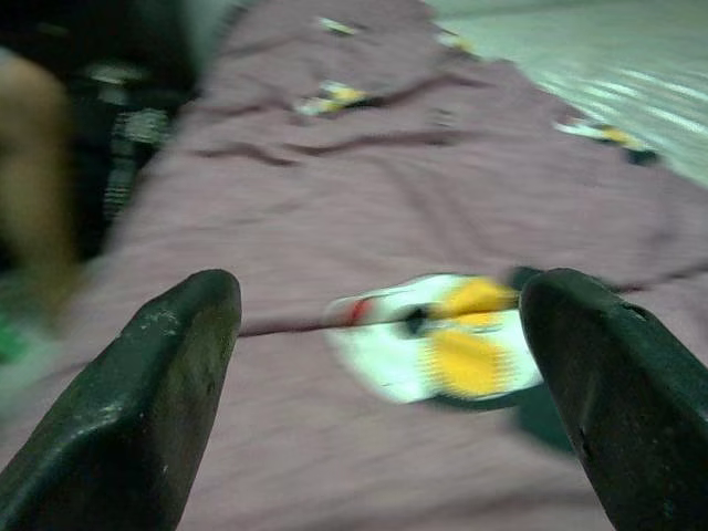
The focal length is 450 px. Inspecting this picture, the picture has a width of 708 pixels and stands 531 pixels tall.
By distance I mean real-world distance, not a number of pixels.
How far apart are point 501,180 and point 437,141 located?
0.100 meters

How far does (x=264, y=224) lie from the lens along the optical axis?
350mm

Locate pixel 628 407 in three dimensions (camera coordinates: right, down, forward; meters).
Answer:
(0.039, 0.021, 0.065)

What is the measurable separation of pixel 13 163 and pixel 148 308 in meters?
0.964

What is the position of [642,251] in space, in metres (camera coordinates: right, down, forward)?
(0.168, -0.008, 0.266)

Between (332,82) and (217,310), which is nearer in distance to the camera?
(217,310)

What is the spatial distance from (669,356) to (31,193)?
1013 mm

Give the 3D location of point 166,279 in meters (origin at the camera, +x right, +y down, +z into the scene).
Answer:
(-0.129, 0.010, 0.302)

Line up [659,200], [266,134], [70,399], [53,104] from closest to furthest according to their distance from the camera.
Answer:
[70,399] → [659,200] → [266,134] → [53,104]

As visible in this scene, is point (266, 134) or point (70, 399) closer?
point (70, 399)

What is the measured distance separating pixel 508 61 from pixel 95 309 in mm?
587

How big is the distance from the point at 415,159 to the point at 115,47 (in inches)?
32.34

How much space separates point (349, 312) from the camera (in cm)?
24.9

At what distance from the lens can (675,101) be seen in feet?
1.947

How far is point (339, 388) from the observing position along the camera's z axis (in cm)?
20.8

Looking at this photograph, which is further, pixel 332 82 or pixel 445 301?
pixel 332 82

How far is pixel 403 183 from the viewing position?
395 millimetres

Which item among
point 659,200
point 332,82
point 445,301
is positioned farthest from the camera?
point 332,82

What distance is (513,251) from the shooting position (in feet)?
0.954

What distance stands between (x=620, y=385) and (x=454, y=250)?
234mm

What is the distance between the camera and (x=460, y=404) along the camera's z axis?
0.633 feet

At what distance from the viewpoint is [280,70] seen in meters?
0.806

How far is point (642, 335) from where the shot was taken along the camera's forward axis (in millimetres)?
67
